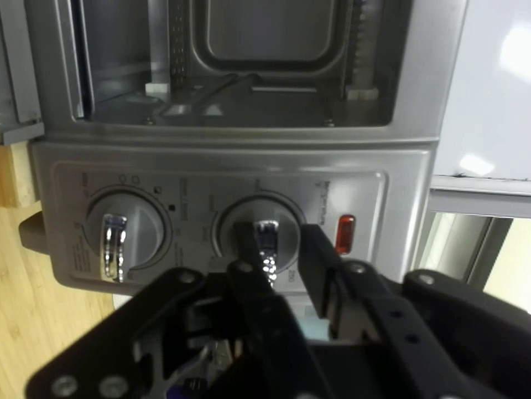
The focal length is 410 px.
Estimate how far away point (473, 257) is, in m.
2.290
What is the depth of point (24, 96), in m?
0.174
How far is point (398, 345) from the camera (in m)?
0.087
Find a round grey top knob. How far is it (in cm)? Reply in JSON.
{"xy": [124, 219], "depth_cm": 16.5}
